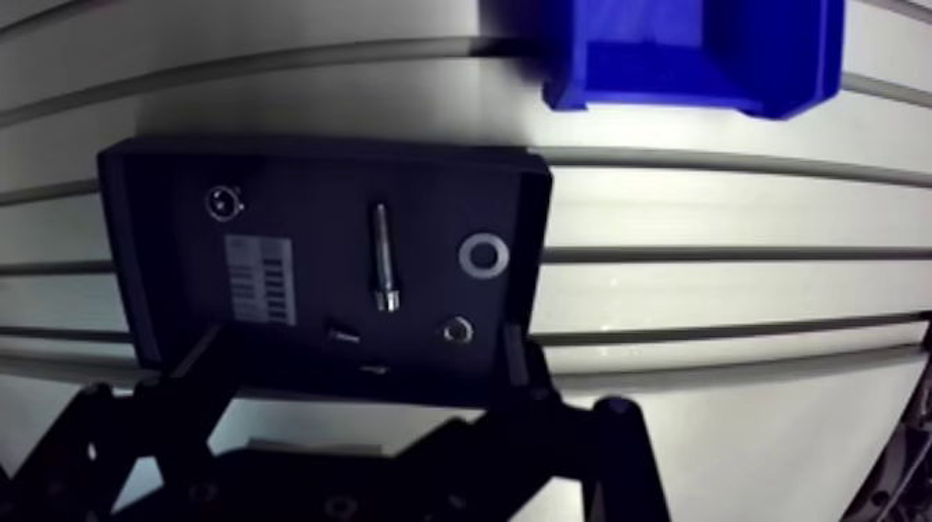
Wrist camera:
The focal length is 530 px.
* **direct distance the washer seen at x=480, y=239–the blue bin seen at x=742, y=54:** 15 cm
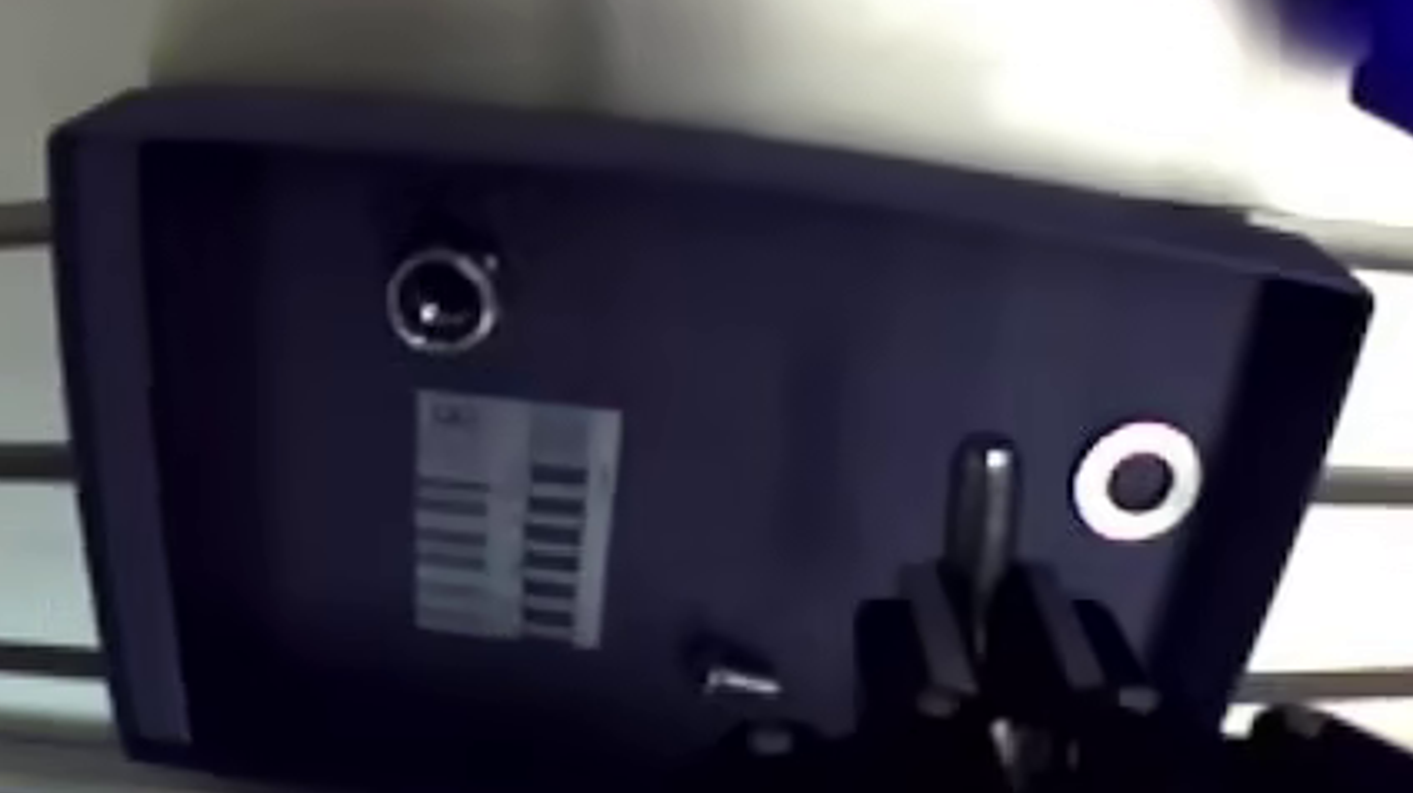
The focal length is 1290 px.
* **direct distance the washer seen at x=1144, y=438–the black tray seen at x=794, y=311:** 7 cm
